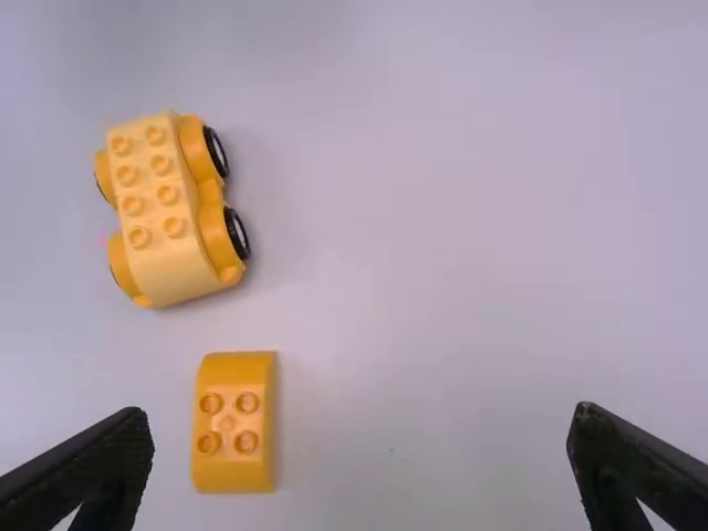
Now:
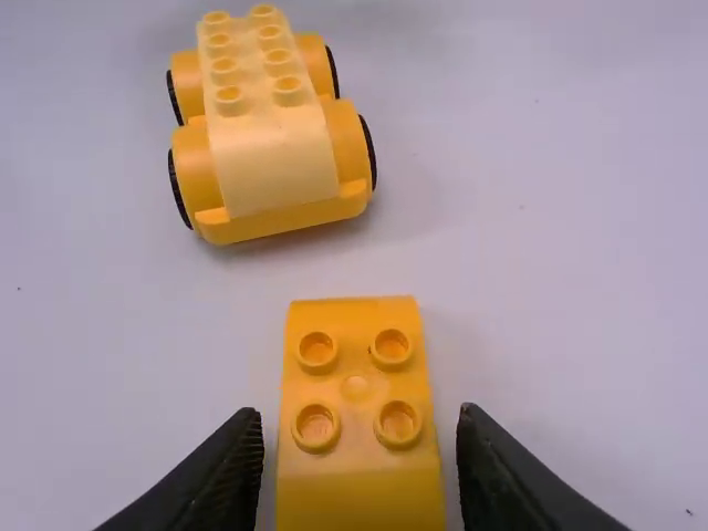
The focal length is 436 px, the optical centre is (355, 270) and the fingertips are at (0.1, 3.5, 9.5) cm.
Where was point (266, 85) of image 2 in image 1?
[159, 223]
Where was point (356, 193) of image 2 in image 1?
[232, 276]
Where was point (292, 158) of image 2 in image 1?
[182, 271]
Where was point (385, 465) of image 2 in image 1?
[238, 460]
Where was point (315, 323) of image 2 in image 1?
[210, 387]
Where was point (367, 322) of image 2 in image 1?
[237, 387]
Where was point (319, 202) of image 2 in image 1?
[207, 286]
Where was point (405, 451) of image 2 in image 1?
[248, 454]
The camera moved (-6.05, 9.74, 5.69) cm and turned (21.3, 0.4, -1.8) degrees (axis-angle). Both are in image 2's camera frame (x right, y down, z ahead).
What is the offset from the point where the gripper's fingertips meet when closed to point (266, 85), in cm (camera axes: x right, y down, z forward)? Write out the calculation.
Match in image 1: (159, 223)
Lens distortion: small
Without the rotation = (159, 223) rotated by (-21.3, -0.4, 1.8) degrees = (149, 382)
Disparity in y = 382 - 85 = 297 px
Pixels from centre = 382 - 270 = 112 px
Depth = (focal length · move down - pixels from centre · move ahead) / disparity = (436 · 9.74 - 112 · 5.69) / 297 = (4246.64 - 637.28) / 297 = 3609.36 / 297 = 12.2 cm
Right of the camera = (x - centre x) · depth / focal length = (266 - 355) · 12.2 / 436 = -2.5 cm
Down from the camera = (y - centre y) · depth / focal length = (85 - 270) · 12.2 / 436 = -5.2 cm
From the fingertips = (right, down, depth) - fingertips = (-2.5, -5.2, 12.2) - (0.1, 3.5, 9.5) = (-2.6, -8.7, 2.7) cm
Between the fingers? no
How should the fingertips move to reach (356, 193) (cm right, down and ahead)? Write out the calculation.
Match in image 1: (232, 276)
Lens distortion: small
Without the rotation = (232, 276) rotated by (-21.3, -0.4, 1.8) degrees = (216, 443)
Disparity in y = 443 - 193 = 250 px
Pixels from centre = 443 - 270 = 173 px
Depth = (focal length · move down - pixels from centre · move ahead) / disparity = (436 · 9.74 - 173 · 5.69) / 250 = (4246.64 - 984.37) / 250 = 3262.27 / 250 = 13.0 cm
Right of the camera = (x - centre x) · depth / focal length = (356 - 355) · 13.0 / 436 = 0.0 cm
Down from the camera = (y - centre y) · depth / focal length = (193 - 270) · 13.0 / 436 = -2.3 cm
From the fingertips = (right, down, depth) - fingertips = (0.0, -2.3, 13.0) - (0.1, 3.5, 9.5) = (-0.1, -5.8, 3.5) cm
Between the fingers? no
